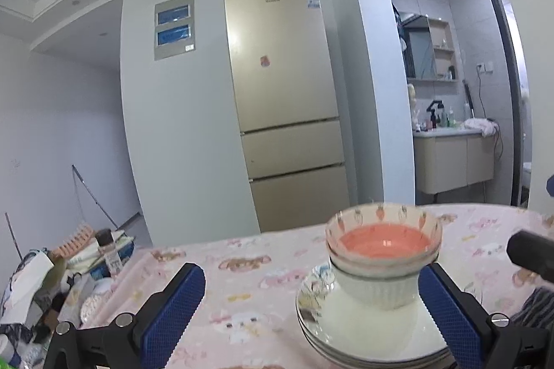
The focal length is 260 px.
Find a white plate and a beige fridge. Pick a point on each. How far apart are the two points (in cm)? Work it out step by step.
White plate: at (366, 334), depth ≈ 24.2 cm
Beige fridge: at (280, 60), depth ≈ 118.5 cm
Difference in the image plane ≈ 84.7 cm
Depth difference = 118.5 - 24.2 = 94.3 cm
Straight-line distance = √(difference in the image plane² + depth difference²) = √(84.7² + 94.3²) = 126.8 cm
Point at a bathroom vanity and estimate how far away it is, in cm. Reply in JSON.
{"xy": [453, 158], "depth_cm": 159.5}
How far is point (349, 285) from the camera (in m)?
0.232
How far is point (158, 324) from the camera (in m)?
0.064
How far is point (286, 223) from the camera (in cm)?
138.4
